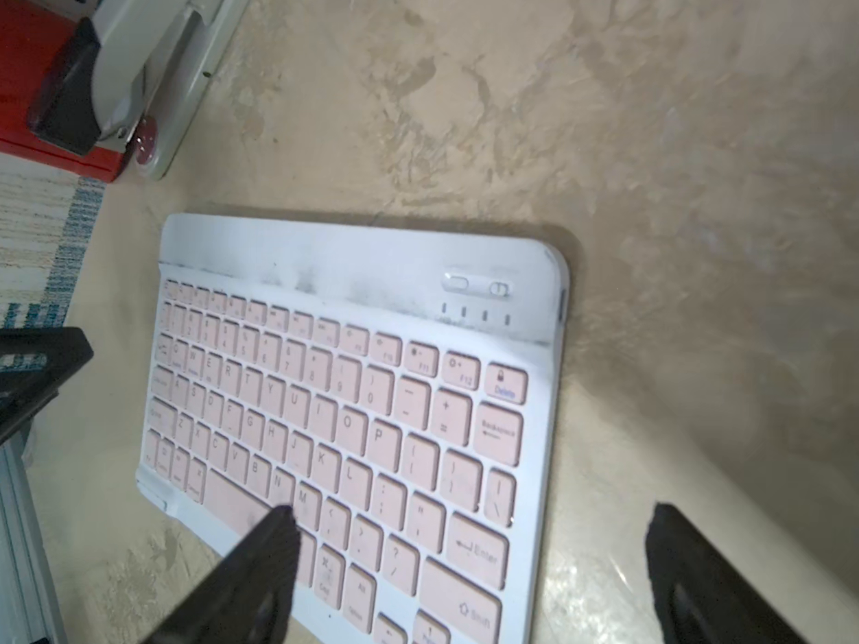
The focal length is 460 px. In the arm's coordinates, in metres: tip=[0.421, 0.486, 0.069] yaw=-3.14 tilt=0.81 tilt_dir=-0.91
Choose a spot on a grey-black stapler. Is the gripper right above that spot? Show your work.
Grey-black stapler: at (156, 31)
Spot straight below the gripper: (563, 484)
Offset right in the picture ≈ -0.202 m
Offset up in the picture ≈ 0.184 m
Picture right, in the arm's axes = (cos(yaw), sin(yaw)) = (cos(-3.14), sin(-3.14)) = (-1.000, -0.002)
Picture up, in the arm's axes = (-sin(yaw), cos(yaw)) = (0.002, -1.000)
Move = offset right × picture right + offset up × picture up = -0.202 × (-1.000, -0.002) + 0.184 × (0.002, -1.000) = (0.202, -0.184) m
Goal = tip + move = (0.421, 0.486) + (0.202, -0.184) = (0.623, 0.302) m
Length of the move = √(0.202² + (-0.184)²) = 0.273 m
Lined up (within 0.02 m)? 0.273 ≥ 0.02, so no
